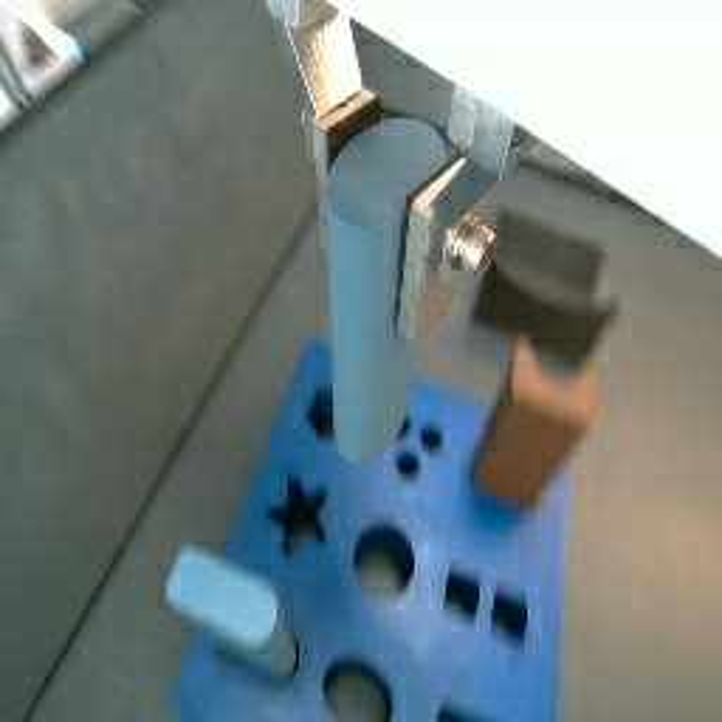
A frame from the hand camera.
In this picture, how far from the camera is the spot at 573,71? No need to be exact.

The spot at 573,71 sits about 7 cm away.

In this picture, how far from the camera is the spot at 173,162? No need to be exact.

The spot at 173,162 sits about 41 cm away.

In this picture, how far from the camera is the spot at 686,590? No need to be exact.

The spot at 686,590 sits about 35 cm away.

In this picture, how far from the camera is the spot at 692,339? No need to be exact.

The spot at 692,339 sits about 46 cm away.

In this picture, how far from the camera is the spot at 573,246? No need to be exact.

The spot at 573,246 sits about 48 cm away.

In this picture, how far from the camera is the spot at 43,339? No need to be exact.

The spot at 43,339 sits about 33 cm away.

